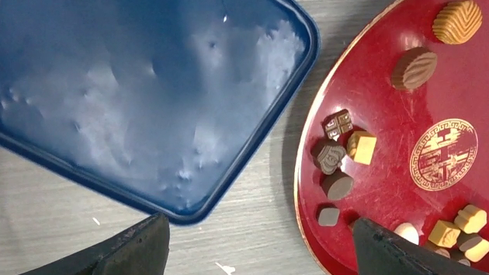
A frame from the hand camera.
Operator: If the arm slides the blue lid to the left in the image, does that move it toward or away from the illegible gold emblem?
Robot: away from
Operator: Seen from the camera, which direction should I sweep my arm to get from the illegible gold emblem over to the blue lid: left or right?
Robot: left
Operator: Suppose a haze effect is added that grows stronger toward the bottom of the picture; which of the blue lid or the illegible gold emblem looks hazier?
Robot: the illegible gold emblem
